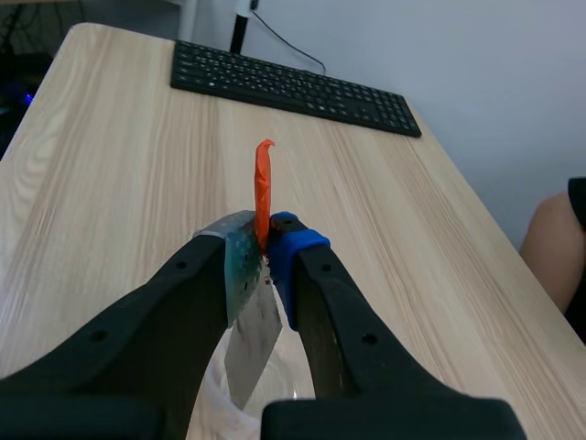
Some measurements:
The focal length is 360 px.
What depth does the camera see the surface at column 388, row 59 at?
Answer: The depth is 70.4 cm.
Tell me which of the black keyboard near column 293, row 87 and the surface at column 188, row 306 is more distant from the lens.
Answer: It would be the black keyboard near column 293, row 87.
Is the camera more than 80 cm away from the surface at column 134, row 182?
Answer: No.
